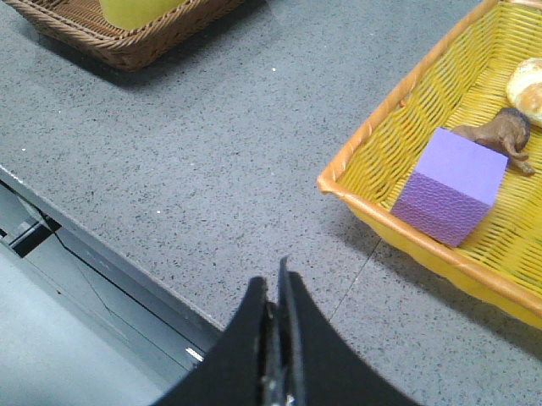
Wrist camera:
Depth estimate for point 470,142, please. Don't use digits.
three hundred thirty-six millimetres
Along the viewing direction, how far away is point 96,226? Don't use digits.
three hundred sixty-six millimetres
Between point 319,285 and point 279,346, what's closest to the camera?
point 279,346
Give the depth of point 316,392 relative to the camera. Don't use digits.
sixty-three millimetres
